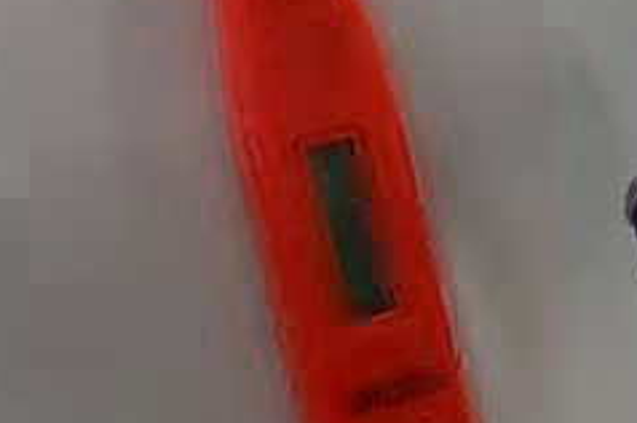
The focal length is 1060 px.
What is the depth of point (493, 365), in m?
0.115
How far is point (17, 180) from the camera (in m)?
0.107
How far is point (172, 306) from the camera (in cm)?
11.0
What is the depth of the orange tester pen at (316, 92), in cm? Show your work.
Real span ≈ 1.6 cm
Endpoints: (228, 114), (387, 75)
Span in pixels = √((387 − 228)² + (114 − 75)²) = 164 px
Depth = focal length × real span / span in pixels = 1060 × 1.6 / 164 = 10.3 cm
